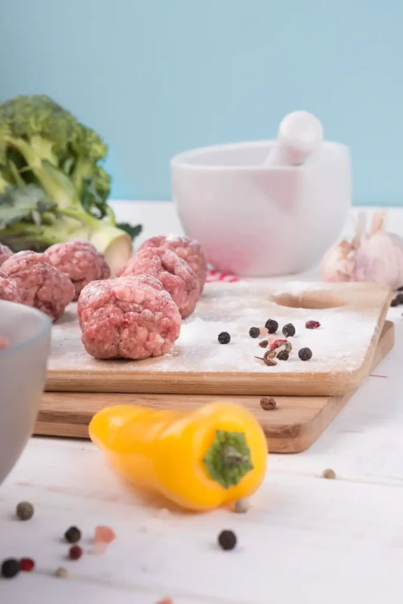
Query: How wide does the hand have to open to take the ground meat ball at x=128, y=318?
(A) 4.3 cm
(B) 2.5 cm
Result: (A) 4.3 cm
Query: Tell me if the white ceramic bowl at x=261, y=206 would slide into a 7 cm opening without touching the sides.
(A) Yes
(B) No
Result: (B) No
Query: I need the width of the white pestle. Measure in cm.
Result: 2.4 cm
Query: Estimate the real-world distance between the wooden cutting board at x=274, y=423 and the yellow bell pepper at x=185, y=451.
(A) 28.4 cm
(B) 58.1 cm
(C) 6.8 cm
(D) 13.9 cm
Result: (C) 6.8 cm
